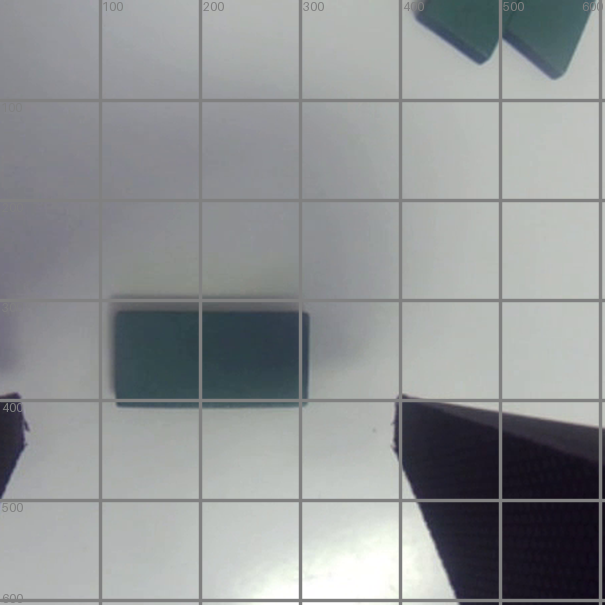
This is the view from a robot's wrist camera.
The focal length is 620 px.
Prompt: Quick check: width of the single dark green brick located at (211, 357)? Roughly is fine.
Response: 0.02m

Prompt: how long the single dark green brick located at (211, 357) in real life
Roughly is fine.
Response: 0.04m

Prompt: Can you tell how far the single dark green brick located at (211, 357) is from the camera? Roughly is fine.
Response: 0.13m

